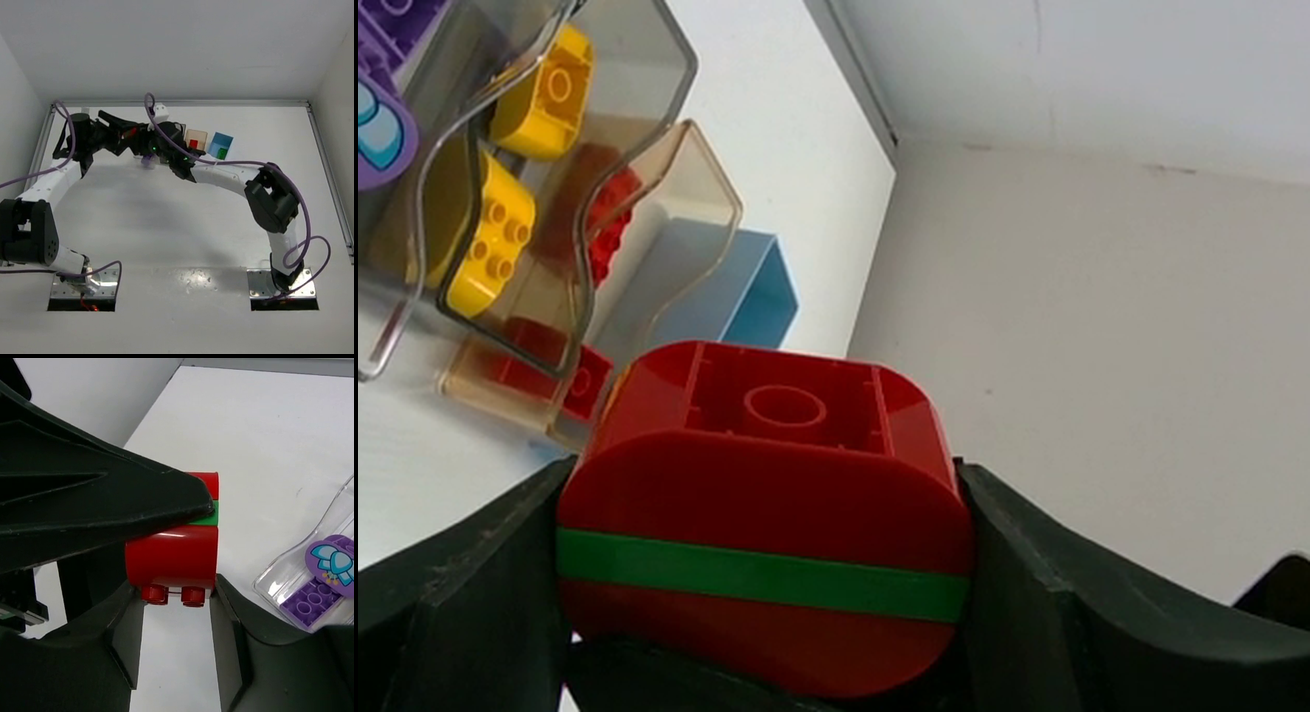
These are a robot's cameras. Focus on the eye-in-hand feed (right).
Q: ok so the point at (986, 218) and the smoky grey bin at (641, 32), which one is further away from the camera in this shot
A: the point at (986, 218)
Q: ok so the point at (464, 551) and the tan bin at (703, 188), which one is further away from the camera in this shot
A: the tan bin at (703, 188)
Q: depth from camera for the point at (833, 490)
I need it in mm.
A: approx. 115mm
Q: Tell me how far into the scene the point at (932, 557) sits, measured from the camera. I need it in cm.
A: approx. 12.0cm
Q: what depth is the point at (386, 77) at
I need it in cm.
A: approx. 25.8cm
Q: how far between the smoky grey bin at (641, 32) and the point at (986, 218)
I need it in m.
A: approx. 0.620m
